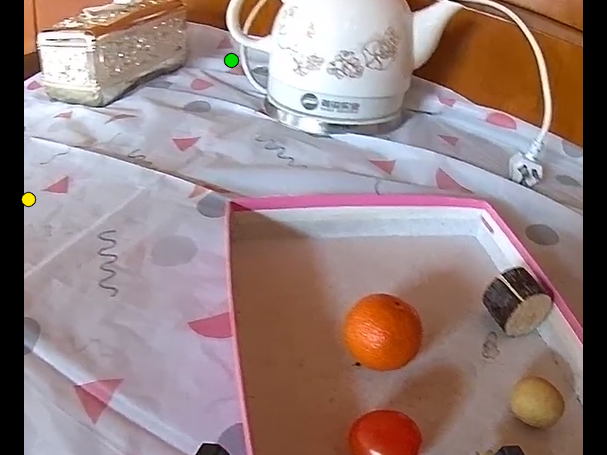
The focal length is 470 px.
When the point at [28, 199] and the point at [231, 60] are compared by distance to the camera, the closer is the point at [28, 199].
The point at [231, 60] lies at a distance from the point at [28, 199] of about 35.0 centimetres.
